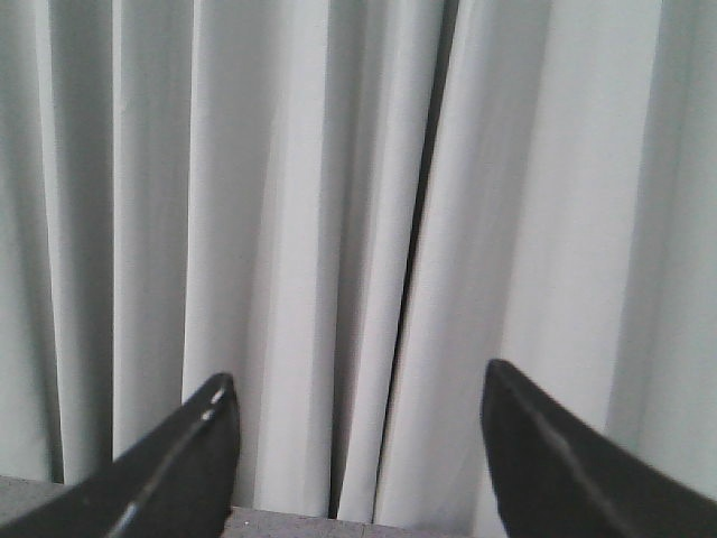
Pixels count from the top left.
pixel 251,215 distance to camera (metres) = 0.65
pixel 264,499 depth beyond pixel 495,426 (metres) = 0.58
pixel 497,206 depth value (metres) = 0.61
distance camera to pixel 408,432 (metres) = 0.62
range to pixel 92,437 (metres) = 0.71
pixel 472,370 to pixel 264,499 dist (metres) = 0.30
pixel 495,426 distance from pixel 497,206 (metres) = 0.53
